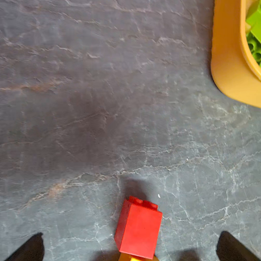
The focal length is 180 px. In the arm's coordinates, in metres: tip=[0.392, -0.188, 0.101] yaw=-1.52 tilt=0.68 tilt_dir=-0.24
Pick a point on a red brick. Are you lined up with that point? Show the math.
Red brick: pixel (138, 228)
Spot straight below the gripper: (108, 211)
Offset right in the image ~ 0.024 m
Offset up in the image ~ -0.009 m
Image right, in the arm's axes = (cos(yaw), sin(yaw)) = (cos(-1.52), sin(-1.52)) = (0.051, -0.999)
Image up, in the arm's axes = (-sin(yaw), cos(yaw)) = (0.999, 0.051)
Move = offset right * image right + offset up * image up = 0.024 * (0.051, -0.999) + (-0.009) * (0.999, 0.051) = (-0.008, -0.024) m
Goal = tip + move = (0.392, -0.188) + (-0.008, -0.024) = (0.384, -0.212) m
Length of the move = sqrt((-0.008)**2 + (-0.024)**2) = 0.025 m
Lined up (within 0.02 m)? 0.025 >= 0.02, so no
